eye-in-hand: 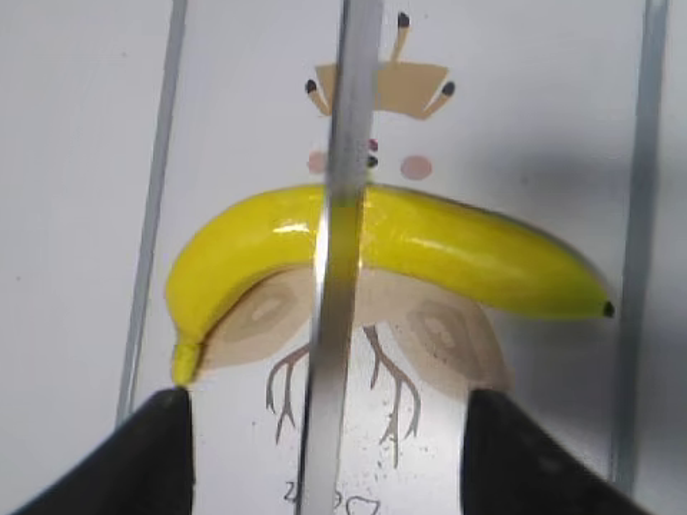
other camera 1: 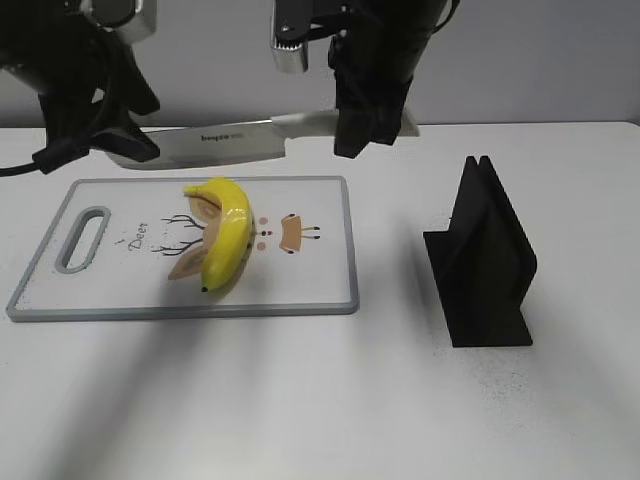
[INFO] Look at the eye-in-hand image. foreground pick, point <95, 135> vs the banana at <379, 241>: the banana at <379, 241>
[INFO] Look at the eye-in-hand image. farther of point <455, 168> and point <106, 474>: point <455, 168>
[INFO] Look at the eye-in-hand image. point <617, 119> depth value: 28 cm
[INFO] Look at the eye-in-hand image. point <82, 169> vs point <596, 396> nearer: point <596, 396>
